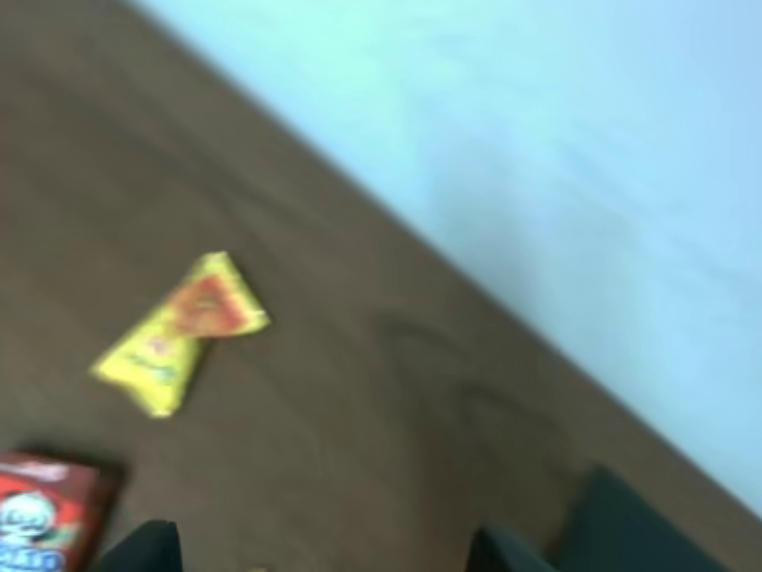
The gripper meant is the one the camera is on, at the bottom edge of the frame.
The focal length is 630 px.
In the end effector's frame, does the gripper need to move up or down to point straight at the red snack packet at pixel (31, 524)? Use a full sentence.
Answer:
For pointing at the red snack packet at pixel (31, 524), the required vertical shift in the gripper frame is down.
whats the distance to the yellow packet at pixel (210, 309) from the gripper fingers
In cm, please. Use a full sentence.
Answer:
The distance from the fingertips to the yellow packet at pixel (210, 309) is 38.1cm.
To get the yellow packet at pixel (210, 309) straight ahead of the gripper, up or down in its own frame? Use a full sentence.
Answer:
For pointing at the yellow packet at pixel (210, 309), the required vertical shift in the gripper's own frame is down.
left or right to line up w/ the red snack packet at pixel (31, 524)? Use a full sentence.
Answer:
In this image, the red snack packet at pixel (31, 524) sits on the gripper's left.
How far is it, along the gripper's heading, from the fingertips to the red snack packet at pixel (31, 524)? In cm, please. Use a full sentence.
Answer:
For the fingertips to be even with the red snack packet at pixel (31, 524), the arm must advance 20.6cm.
